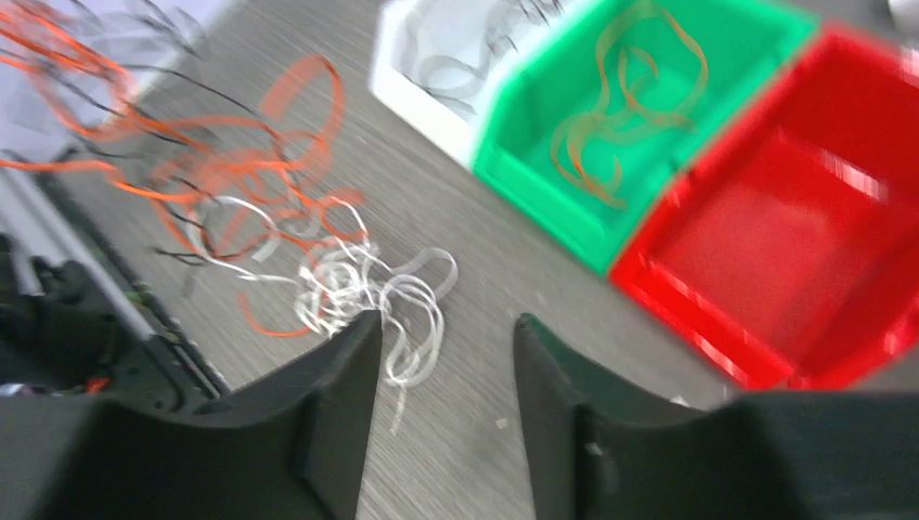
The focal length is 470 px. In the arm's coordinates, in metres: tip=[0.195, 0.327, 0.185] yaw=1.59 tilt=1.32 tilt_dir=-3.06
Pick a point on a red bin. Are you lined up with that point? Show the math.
Red bin: at (771, 260)
Going straight down, the gripper lands at: (510, 403)
Offset right in the picture ~ 0.170 m
Offset up in the picture ~ 0.080 m
Picture right, in the arm's axes = (cos(yaw), sin(yaw)) = (cos(1.59), sin(1.59)) = (-0.019, 1.000)
Picture up, in the arm's axes = (-sin(yaw), cos(yaw)) = (-1.000, -0.019)
Move = offset right * picture right + offset up * picture up = 0.170 * (-0.019, 1.000) + 0.080 * (-1.000, -0.019) = (-0.083, 0.168) m
Goal = tip + move = (0.195, 0.327) + (-0.083, 0.168) = (0.112, 0.495) m
Length of the move = sqrt((-0.083)**2 + 0.168**2) = 0.187 m
Lined up (within 0.02 m)? 0.187 >= 0.02, so no
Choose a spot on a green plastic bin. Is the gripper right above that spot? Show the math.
Green plastic bin: at (751, 35)
Going straight down, the gripper lands at: (510, 403)
Offset right in the picture ~ 0.170 m
Offset up in the picture ~ 0.202 m
Picture right, in the arm's axes = (cos(yaw), sin(yaw)) = (cos(1.59), sin(1.59)) = (-0.019, 1.000)
Picture up, in the arm's axes = (-sin(yaw), cos(yaw)) = (-1.000, -0.019)
Move = offset right * picture right + offset up * picture up = 0.170 * (-0.019, 1.000) + 0.202 * (-1.000, -0.019) = (-0.205, 0.166) m
Goal = tip + move = (0.195, 0.327) + (-0.205, 0.166) = (-0.010, 0.493) m
Length of the move = sqrt((-0.205)**2 + 0.166**2) = 0.264 m
Lined up (within 0.02 m)? 0.264 >= 0.02, so no
